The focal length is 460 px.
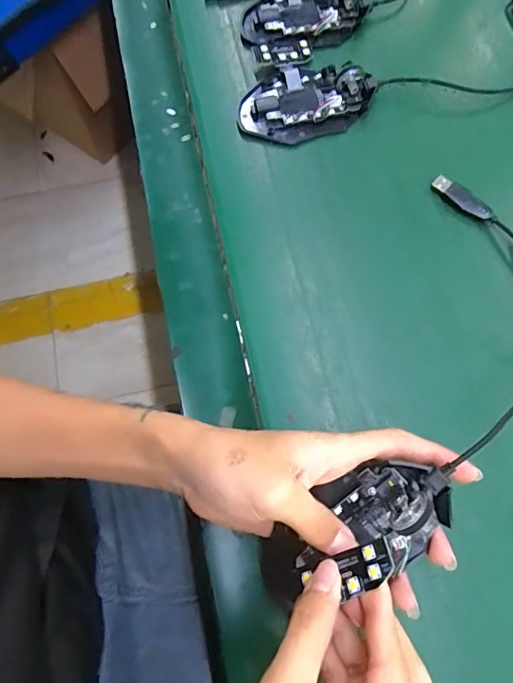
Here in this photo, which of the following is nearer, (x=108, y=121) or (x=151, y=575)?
(x=151, y=575)

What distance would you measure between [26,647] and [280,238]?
0.34 meters

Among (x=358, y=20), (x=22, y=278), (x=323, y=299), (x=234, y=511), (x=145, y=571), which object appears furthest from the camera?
(x=22, y=278)

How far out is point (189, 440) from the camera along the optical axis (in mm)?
269

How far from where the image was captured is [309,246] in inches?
14.19

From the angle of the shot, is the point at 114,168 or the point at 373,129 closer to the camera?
the point at 373,129

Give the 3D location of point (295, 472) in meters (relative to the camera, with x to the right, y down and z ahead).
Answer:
(0.021, 0.070, 0.251)

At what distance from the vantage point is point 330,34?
0.41 metres

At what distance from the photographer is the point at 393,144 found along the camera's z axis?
0.37 m

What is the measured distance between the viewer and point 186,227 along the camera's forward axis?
36.7 cm

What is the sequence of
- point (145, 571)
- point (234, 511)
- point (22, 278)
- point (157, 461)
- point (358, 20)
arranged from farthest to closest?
point (22, 278)
point (145, 571)
point (358, 20)
point (157, 461)
point (234, 511)

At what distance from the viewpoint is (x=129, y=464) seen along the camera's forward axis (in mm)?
283

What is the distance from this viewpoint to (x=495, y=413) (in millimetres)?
332

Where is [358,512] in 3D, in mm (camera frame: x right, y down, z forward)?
(58, 96, 266)

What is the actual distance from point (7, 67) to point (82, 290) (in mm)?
484

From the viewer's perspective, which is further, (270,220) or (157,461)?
(270,220)

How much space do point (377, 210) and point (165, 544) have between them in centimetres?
37.0

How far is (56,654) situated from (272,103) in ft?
1.51

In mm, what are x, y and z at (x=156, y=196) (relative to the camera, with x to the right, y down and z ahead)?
(-81, -119, 371)

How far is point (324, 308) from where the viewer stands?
0.35 metres

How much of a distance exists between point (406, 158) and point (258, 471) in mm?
280

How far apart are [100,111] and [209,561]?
1022 millimetres

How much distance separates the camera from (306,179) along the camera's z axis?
37.4 centimetres
